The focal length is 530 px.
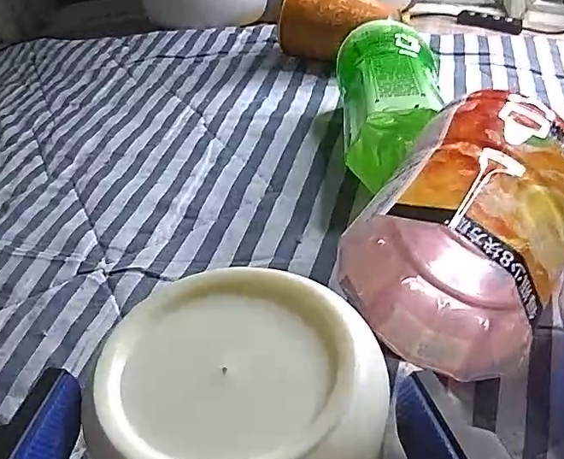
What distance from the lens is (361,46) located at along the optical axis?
323 mm

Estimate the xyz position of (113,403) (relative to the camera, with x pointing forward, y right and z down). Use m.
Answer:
(0.106, -0.036, 0.038)

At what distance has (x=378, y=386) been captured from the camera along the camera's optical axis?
108 mm

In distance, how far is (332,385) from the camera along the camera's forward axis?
106 millimetres

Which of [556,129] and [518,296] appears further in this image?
[556,129]

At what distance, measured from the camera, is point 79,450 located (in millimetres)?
200

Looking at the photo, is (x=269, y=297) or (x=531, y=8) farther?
(x=531, y=8)

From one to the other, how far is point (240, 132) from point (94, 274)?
151mm

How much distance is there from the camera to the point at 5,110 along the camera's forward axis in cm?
48.6

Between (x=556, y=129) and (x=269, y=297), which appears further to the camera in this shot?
(x=556, y=129)

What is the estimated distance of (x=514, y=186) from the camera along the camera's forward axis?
17.4 centimetres

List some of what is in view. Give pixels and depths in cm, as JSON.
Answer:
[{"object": "striped quilt", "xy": [28, 191], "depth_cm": 36.5}, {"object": "green bottle", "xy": [384, 97], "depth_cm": 27.2}, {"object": "pink bottle", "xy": [465, 243], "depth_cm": 15.8}, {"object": "cream cup", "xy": [247, 435], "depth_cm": 10.0}]

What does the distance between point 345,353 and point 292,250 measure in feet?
0.552

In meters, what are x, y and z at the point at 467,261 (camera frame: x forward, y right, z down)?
(0.161, 0.059, 0.010)

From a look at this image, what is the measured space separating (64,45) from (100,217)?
36.5 cm

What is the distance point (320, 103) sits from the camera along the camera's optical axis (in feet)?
1.282

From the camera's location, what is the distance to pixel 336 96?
0.397 metres

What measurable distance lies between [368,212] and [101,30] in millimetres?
606
